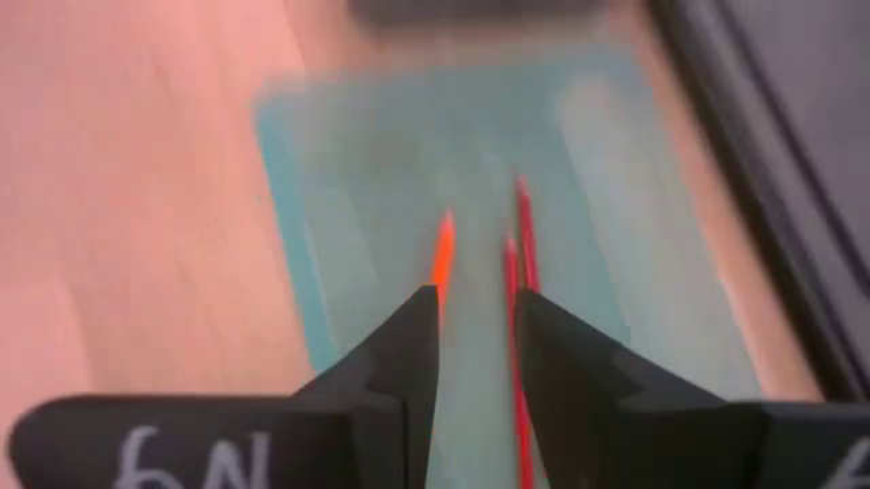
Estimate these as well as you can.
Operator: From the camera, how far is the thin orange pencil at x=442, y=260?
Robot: 24.4 cm, roughly.
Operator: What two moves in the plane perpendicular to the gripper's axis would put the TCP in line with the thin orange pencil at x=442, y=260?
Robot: To center the thin orange pencil at x=442, y=260 on the tool axis, the gripper moves 0.6 cm to the left and 4.0 cm down.
